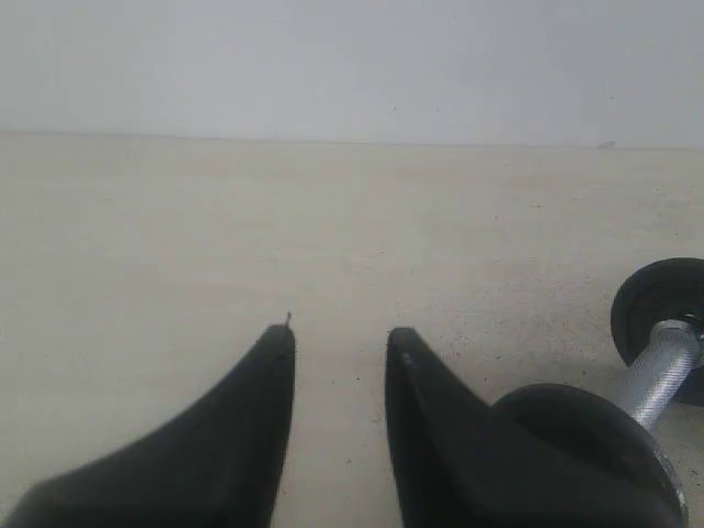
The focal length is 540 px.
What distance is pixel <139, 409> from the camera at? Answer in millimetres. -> 310
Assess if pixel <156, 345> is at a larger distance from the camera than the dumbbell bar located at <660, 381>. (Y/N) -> Y
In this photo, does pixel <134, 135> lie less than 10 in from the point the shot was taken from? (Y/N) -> N
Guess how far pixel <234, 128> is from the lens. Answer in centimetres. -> 60.0
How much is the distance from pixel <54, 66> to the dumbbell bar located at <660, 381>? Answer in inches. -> 22.9
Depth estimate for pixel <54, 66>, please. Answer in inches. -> 21.5
